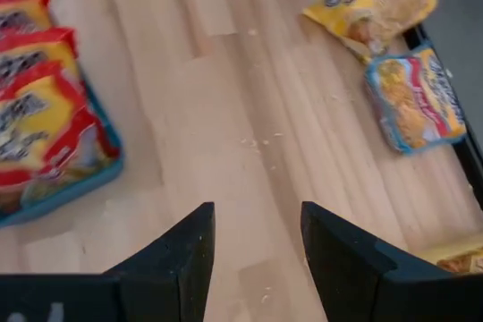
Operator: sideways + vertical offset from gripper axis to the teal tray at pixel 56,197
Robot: 146mm left / 47mm down
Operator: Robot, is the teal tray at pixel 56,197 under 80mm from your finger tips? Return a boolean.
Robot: false
